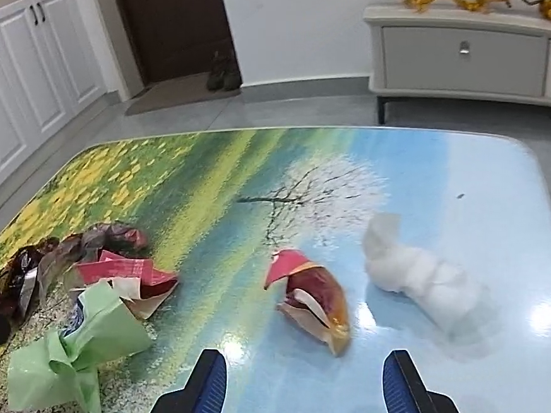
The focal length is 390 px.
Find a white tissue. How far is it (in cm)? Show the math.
Location: (438, 286)
Edge pixels: (365, 231), (465, 315)
Size in the image = √((465 - 365)² + (315 - 231)²) = 131 px
True size ≈ 7.1 cm
Distance = focal length · true size / size in the image = 390 · 7.1 / 131 = 21.1 cm
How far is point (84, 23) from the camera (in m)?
1.854
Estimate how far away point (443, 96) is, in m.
1.217
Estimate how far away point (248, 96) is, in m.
1.682
